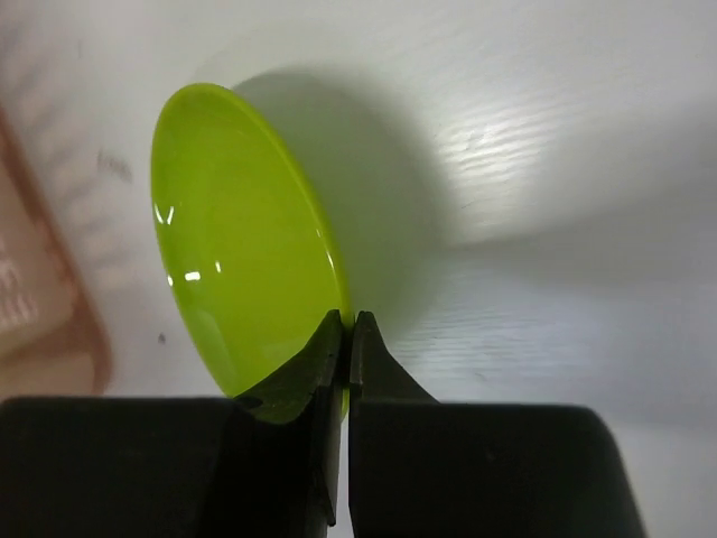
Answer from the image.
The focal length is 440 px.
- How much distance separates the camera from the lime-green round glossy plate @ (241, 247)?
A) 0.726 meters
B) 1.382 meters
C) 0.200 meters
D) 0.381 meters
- C) 0.200 meters
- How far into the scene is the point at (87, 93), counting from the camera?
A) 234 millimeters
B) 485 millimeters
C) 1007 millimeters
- A) 234 millimeters
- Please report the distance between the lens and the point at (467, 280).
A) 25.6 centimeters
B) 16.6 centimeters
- B) 16.6 centimeters
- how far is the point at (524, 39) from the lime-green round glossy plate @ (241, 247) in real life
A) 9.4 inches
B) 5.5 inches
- B) 5.5 inches
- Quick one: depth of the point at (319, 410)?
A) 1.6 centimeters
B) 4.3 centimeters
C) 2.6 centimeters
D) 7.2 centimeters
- D) 7.2 centimeters
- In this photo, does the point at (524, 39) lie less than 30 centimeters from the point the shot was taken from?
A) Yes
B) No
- A) Yes
